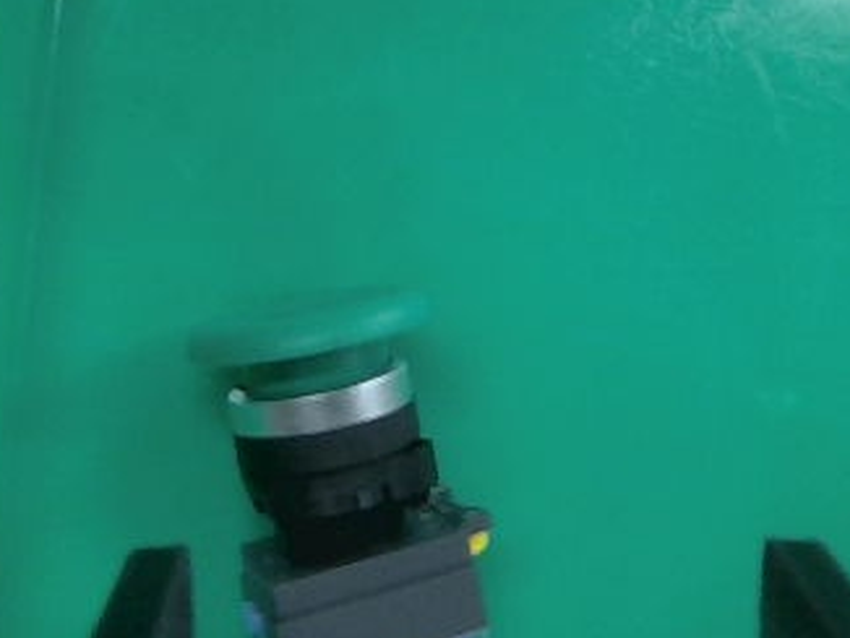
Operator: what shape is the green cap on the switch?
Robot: Round, like a mushroom head
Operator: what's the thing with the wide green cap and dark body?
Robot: It looks like an industrial push button switch.
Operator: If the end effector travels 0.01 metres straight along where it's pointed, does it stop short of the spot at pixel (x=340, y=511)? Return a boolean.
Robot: True
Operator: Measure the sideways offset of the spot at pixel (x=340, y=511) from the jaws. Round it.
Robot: Approximately 0.02 metres left.
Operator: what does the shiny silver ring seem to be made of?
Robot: It seems to be made of metal.
